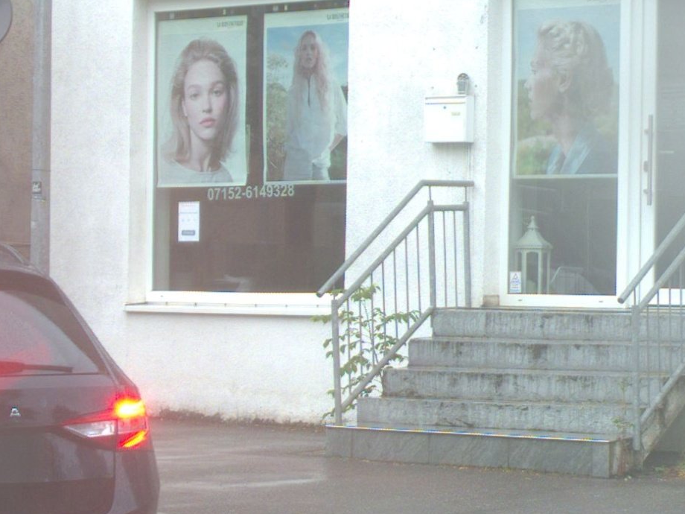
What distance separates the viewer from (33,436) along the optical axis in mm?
8343

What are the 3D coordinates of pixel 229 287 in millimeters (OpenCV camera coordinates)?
(-959, 261, 21713)

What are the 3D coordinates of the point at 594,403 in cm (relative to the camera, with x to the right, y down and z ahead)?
(156, 90, 1576)

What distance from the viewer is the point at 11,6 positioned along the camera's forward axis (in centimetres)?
2252

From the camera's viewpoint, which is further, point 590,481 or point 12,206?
point 12,206

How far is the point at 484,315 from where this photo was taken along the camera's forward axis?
17.0m

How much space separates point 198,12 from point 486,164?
3.11 metres

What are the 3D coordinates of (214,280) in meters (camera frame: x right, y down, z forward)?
(-1.07, 0.19, 21.37)

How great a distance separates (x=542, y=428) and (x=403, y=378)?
206 cm

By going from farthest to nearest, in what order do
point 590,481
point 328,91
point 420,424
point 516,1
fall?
point 328,91
point 516,1
point 420,424
point 590,481

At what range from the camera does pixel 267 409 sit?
1894cm

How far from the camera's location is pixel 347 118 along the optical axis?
61.9ft

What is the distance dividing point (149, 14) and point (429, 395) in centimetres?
465

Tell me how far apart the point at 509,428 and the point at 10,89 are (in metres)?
8.99

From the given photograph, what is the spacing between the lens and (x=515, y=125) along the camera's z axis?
58.1 ft

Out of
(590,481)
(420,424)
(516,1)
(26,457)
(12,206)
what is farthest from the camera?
(12,206)

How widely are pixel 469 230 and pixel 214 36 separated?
3.03 metres

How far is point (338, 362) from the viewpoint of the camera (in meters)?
18.5

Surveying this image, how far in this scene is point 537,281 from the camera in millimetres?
17734

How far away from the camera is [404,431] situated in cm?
1602

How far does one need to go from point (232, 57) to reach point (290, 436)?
2.95 meters

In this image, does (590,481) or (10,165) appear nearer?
(590,481)

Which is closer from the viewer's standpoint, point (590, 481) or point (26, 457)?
point (26, 457)
